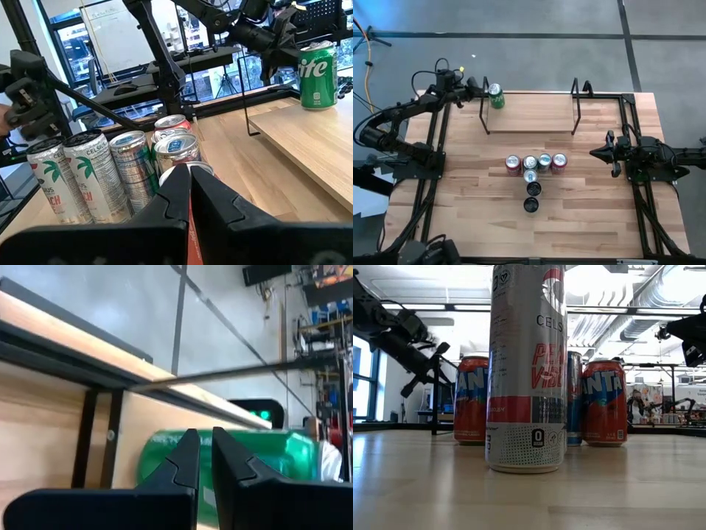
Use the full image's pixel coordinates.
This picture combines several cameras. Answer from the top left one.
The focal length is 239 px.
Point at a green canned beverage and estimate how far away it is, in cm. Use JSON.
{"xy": [317, 73], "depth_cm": 45.1}
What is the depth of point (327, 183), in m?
0.29
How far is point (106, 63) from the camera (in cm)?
349.0
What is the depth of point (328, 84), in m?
0.45
